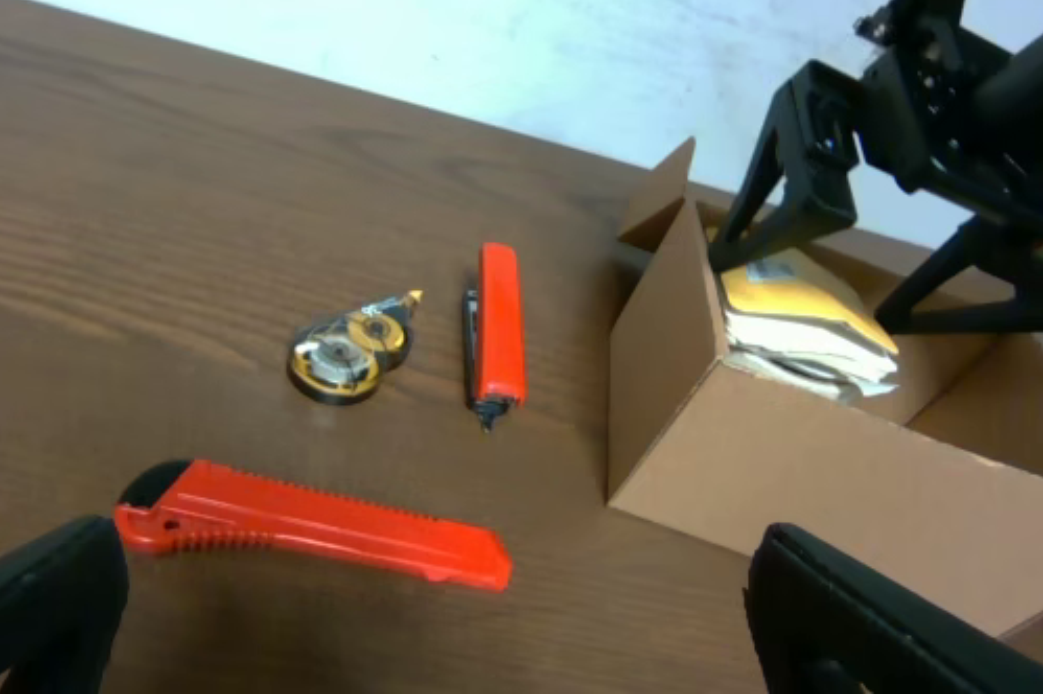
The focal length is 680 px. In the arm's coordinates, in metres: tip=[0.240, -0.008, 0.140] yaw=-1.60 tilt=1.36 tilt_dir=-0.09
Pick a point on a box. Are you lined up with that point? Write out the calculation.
Box: pixel (937, 475)
Where the gripper would land, going straight down: below the image
Gap right in the image ≈ 0.211 m
Gap up in the image ≈ 0.105 m
Image right, in the arm's axes = (cos(yaw), sin(yaw)) = (cos(-1.60), sin(-1.60)) = (-0.029, -1.000)
Image up, in the arm's axes = (-sin(yaw), cos(yaw)) = (1.000, -0.029)
Move = gap right · image right + gap up · image up = 0.211 · (-0.029, -1.000) + 0.105 · (1.000, -0.029) = (0.099, -0.214) m
Target = tip + move = (0.240, -0.008) + (0.099, -0.214) = (0.339, -0.222) m
Length of the move = √(0.099² + (-0.214)²) = 0.236 m
Lined up (within 0.02 m)? 0.236 ≥ 0.02, so no
